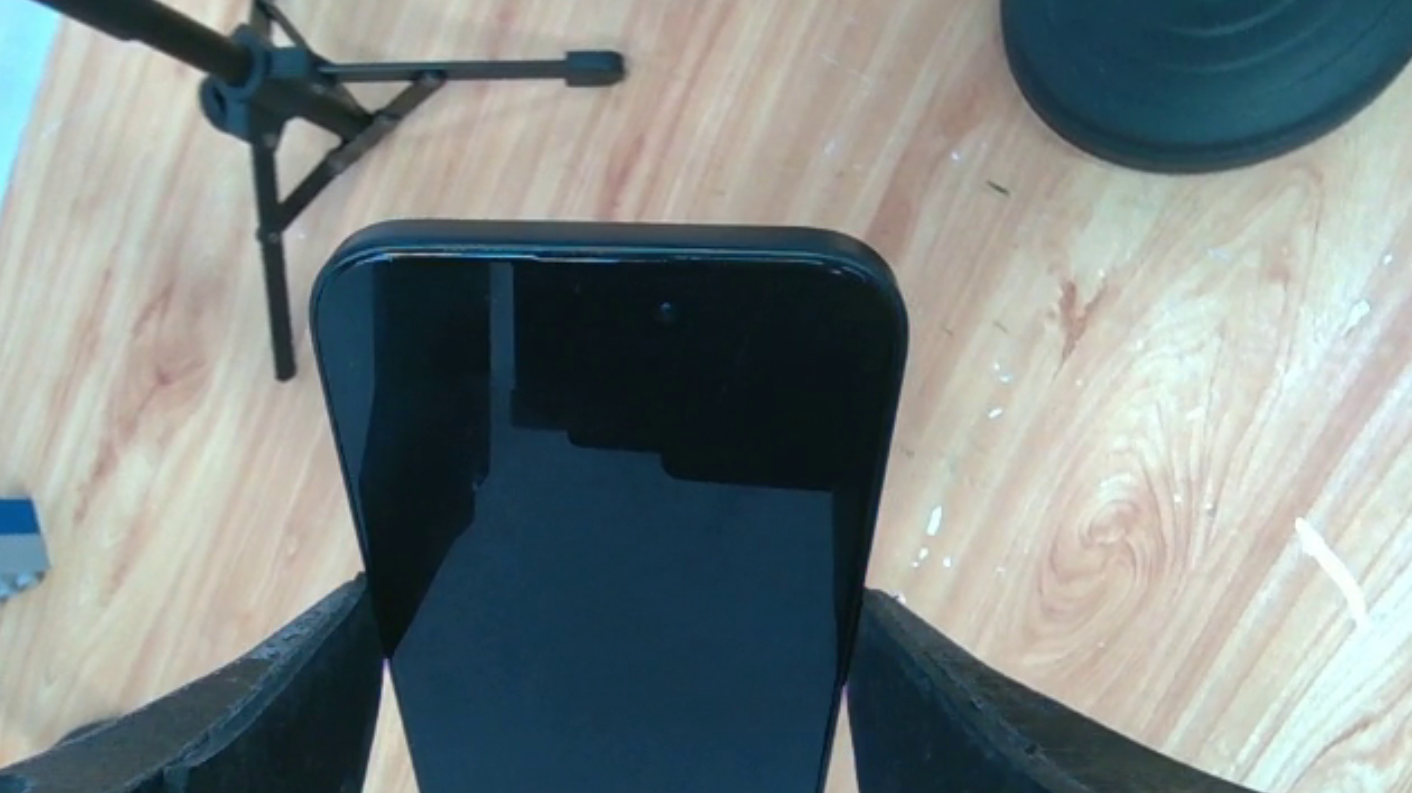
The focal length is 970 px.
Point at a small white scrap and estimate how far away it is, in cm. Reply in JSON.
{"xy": [1312, 543], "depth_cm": 26.5}
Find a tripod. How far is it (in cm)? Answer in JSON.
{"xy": [276, 84], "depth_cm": 33.3}
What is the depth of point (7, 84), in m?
0.492
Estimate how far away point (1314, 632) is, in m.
0.265
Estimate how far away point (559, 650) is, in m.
0.142
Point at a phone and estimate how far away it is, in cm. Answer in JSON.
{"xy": [612, 386], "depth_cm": 11.5}
